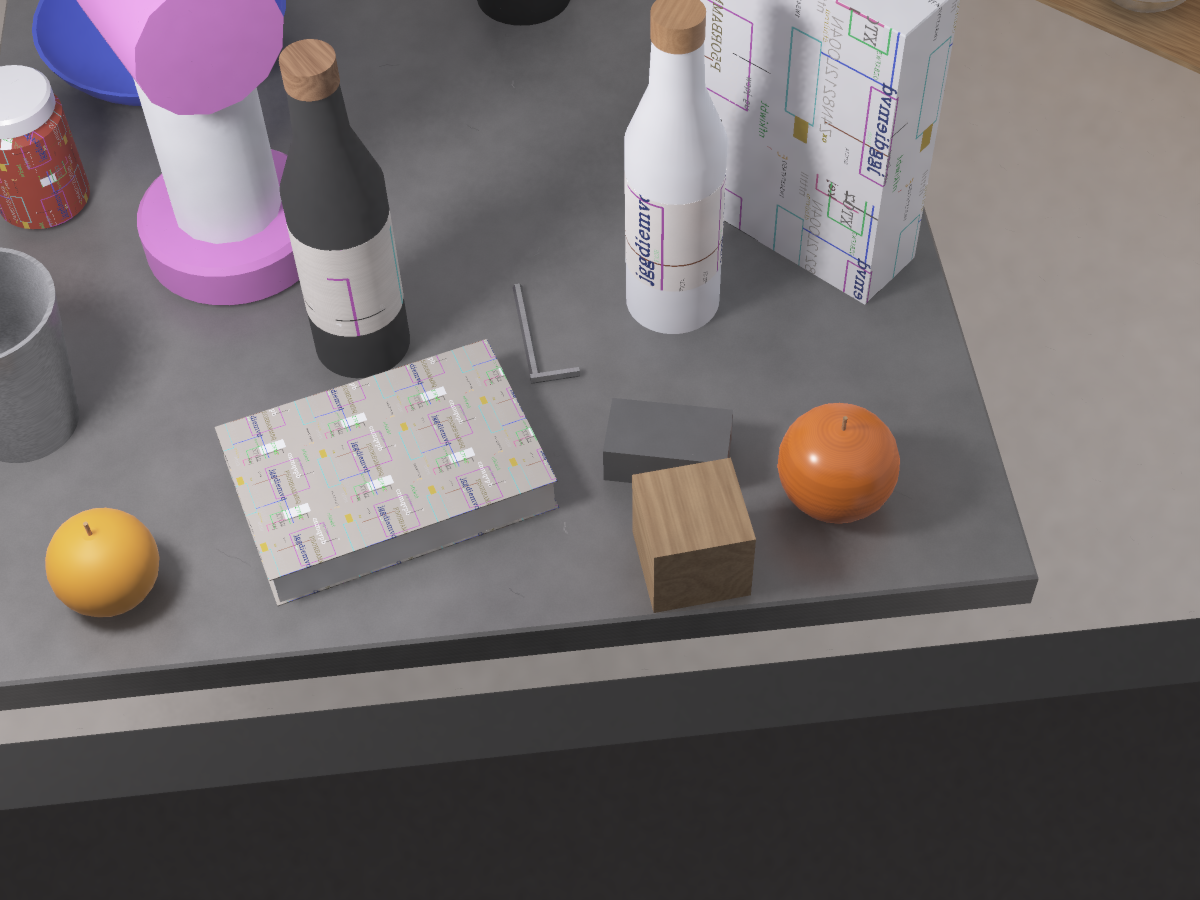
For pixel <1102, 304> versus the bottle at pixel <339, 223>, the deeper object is pixel <1102, 304>.
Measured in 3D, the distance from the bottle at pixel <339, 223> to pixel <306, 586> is 206 millimetres.
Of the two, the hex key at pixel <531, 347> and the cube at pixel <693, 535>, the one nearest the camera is the cube.
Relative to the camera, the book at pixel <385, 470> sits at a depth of 1019 millimetres.
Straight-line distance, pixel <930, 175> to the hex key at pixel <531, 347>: 1342 millimetres.
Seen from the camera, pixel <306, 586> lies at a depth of 996 millimetres.
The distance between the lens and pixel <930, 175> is 2319 millimetres.
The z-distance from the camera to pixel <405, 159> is 1214 millimetres.
